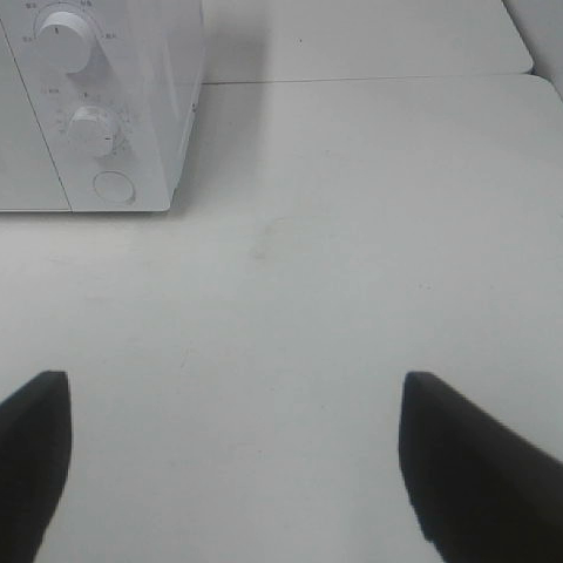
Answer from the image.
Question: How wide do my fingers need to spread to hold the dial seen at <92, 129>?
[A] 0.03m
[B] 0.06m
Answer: [A] 0.03m

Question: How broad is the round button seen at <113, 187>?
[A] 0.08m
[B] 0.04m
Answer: [B] 0.04m

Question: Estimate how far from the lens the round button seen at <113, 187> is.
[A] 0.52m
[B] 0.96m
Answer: [A] 0.52m

